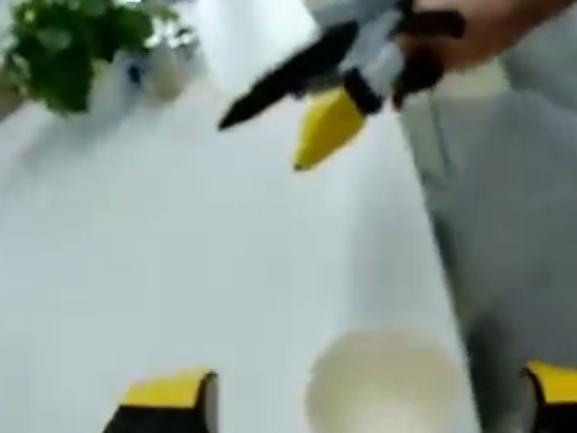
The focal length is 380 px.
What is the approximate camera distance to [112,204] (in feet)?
1.617

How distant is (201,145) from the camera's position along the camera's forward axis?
557 millimetres

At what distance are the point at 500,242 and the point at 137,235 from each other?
38.8cm

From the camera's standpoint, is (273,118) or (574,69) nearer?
(273,118)

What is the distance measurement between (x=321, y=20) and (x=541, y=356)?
0.304 m

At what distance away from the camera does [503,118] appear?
0.289m

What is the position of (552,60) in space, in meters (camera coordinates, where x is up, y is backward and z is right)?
(0.559, -1.031, 0.902)

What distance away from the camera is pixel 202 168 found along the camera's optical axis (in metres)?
0.509

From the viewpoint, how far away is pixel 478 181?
1.037ft

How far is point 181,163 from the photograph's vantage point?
53.0cm

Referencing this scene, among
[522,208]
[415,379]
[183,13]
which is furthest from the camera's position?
[183,13]

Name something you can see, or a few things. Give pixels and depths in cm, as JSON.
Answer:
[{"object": "green leafy potted plant", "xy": [71, 47], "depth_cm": 54.1}, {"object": "broad white table", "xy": [105, 271], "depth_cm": 40.3}, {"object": "white paper cup", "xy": [381, 399], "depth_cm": 15.5}]

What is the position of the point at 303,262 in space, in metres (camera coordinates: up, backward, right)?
(-0.043, -0.362, 0.014)

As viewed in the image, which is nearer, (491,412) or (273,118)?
(491,412)

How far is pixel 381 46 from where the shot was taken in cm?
21.7

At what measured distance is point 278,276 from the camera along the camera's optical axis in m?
0.355

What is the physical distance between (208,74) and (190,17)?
75.1 cm

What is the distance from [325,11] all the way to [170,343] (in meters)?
0.303
